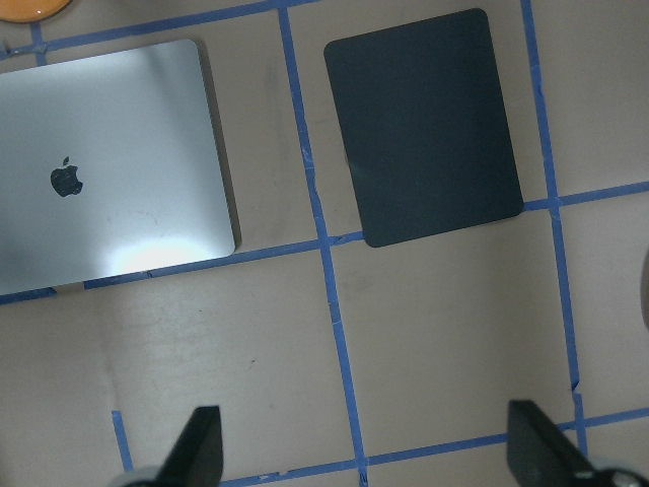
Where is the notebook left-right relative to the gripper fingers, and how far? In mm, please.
Left by 238 millimetres
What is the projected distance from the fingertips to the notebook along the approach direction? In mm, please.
Around 322 millimetres
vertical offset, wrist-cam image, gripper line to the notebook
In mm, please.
Up by 103 millimetres
